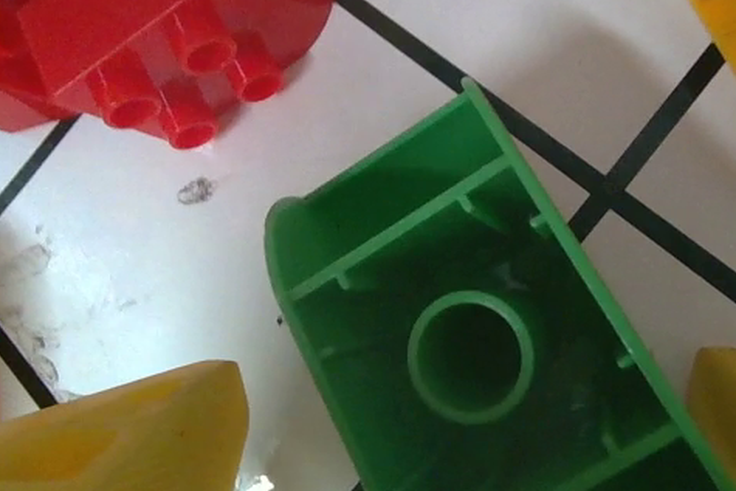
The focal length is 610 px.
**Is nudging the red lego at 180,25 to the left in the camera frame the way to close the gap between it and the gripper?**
No.

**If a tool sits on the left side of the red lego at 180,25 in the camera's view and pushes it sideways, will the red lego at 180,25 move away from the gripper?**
No.

